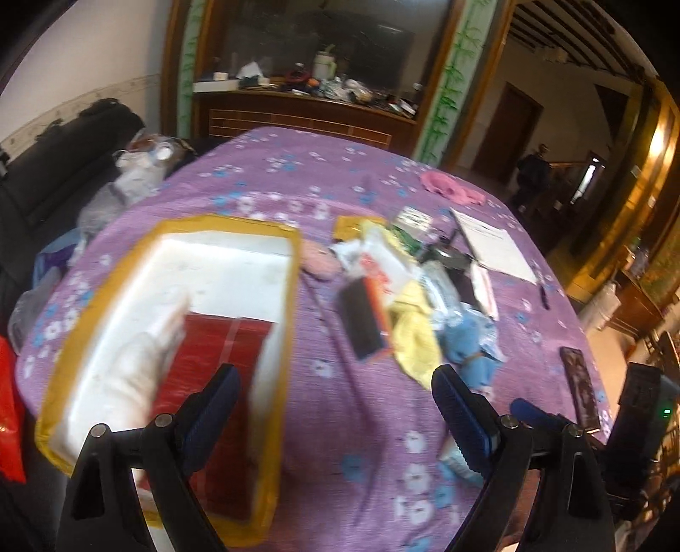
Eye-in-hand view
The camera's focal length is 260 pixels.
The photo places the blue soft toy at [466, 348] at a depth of 245 millimetres.
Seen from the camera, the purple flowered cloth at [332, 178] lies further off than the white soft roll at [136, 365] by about 367 millimetres.
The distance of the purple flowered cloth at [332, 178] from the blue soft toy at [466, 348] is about 421 millimetres.
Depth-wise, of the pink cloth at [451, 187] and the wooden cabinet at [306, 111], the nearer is the pink cloth.
